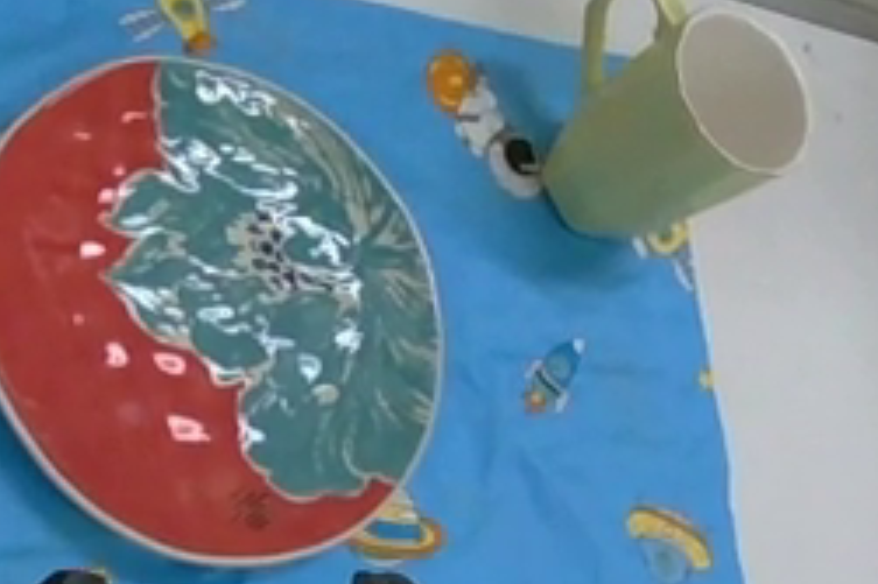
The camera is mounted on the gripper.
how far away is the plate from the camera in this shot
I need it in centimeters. 57.0 centimeters
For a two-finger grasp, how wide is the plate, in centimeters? 21.2 centimeters
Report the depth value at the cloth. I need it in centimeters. 64.6 centimeters
